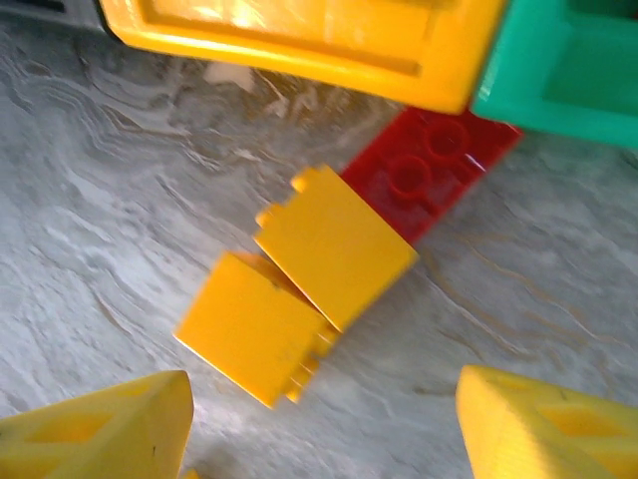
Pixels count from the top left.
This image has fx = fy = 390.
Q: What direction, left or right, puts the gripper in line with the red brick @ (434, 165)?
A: Going by the photo, right.
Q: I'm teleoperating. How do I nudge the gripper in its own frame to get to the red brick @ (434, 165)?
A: The gripper should go 1.4 inches to the right, 1.6 inches up and 1.9 inches forward.
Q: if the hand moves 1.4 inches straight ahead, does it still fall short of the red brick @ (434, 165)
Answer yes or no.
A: yes
